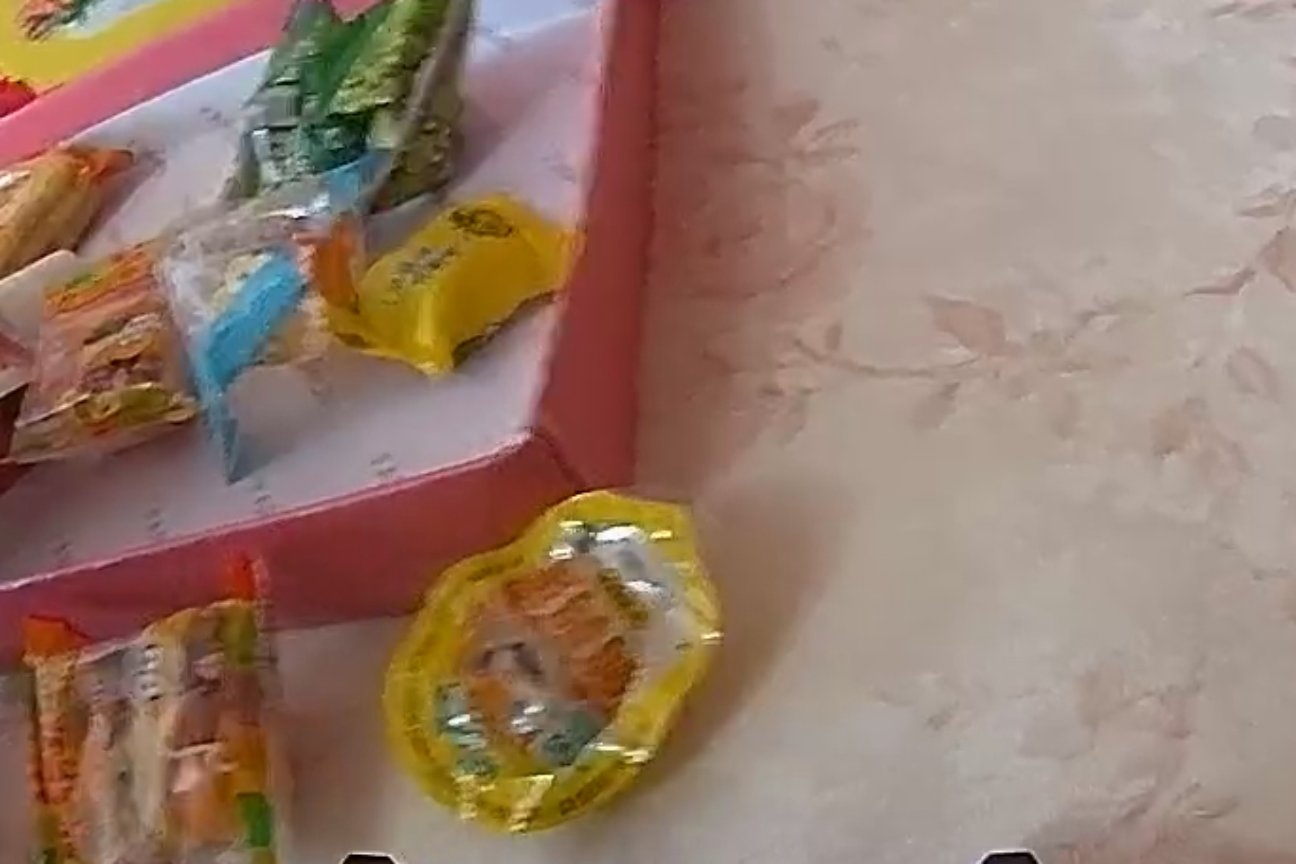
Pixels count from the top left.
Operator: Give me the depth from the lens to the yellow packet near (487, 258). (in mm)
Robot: 188 mm
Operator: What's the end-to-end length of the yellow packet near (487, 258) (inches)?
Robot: 1.5 in
